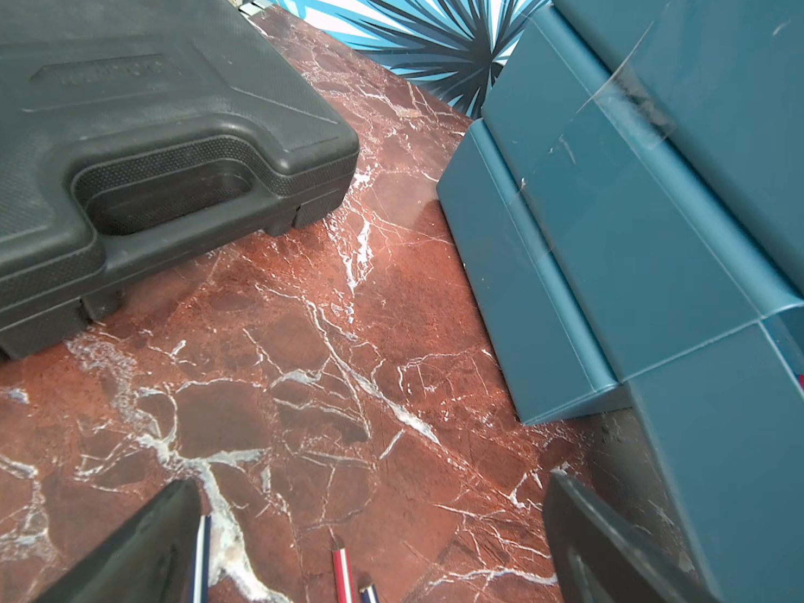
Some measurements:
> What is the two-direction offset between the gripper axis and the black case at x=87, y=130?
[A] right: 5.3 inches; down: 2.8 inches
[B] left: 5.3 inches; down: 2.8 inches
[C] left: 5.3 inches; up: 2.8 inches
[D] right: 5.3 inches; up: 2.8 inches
[C] left: 5.3 inches; up: 2.8 inches
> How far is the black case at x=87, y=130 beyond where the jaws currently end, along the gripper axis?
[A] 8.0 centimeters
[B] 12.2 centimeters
[B] 12.2 centimeters
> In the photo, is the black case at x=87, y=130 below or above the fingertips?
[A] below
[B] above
[B] above
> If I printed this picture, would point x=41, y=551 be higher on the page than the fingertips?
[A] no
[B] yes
[A] no
